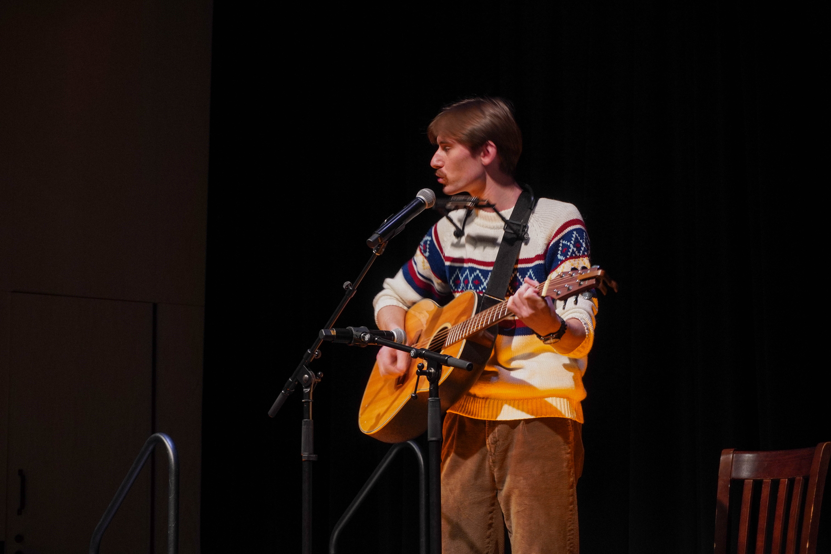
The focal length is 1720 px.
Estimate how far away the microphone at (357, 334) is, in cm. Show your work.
Edges: (318, 336), (405, 336)
True span across the view ≈ 20.7 cm
Span in pixels = 405 - 318 = 87 px
Distance from the camera = focal length × true span / span in pixels = 1720 × 20.7 / 87 = 409.2 cm
